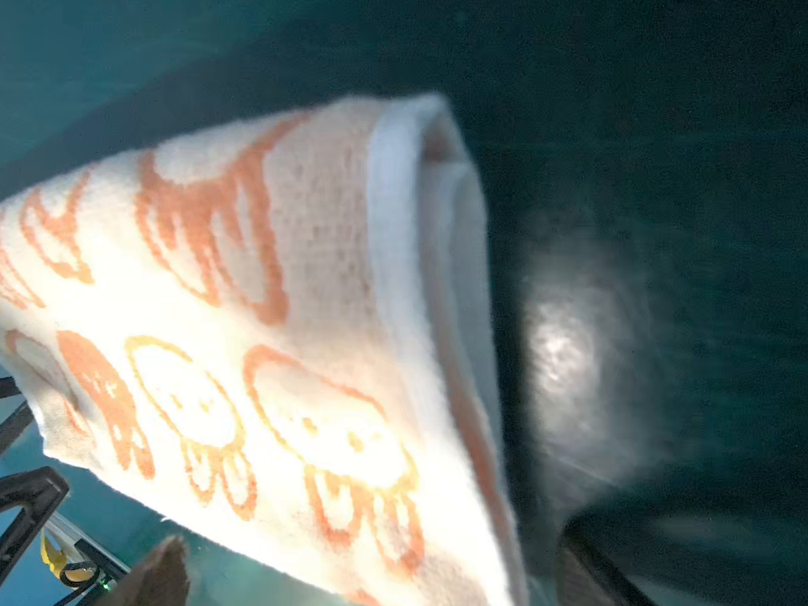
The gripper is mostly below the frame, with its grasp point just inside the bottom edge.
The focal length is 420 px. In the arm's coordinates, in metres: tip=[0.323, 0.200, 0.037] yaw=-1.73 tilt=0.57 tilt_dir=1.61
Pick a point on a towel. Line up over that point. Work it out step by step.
Towel: at (224, 300)
Spot straight below the gripper: (368, 543)
Offset right in the image ≈ -0.033 m
Offset up in the image ≈ 0.053 m
Image right, in the arm's axes = (cos(yaw), sin(yaw)) = (cos(-1.73), sin(-1.73)) = (-0.159, -0.987)
Image up, in the arm's axes = (-sin(yaw), cos(yaw)) = (0.987, -0.159)
Move = offset right × image right + offset up × image up = -0.033 × (-0.159, -0.987) + 0.053 × (0.987, -0.159) = (0.058, 0.024) m
Goal = tip + move = (0.323, 0.200) + (0.058, 0.024) = (0.381, 0.224) m
Length of the move = √(0.058² + 0.024²) = 0.063 m
Lined up to begin with (within 0.02 m)? 0.063 ≥ 0.02, so no
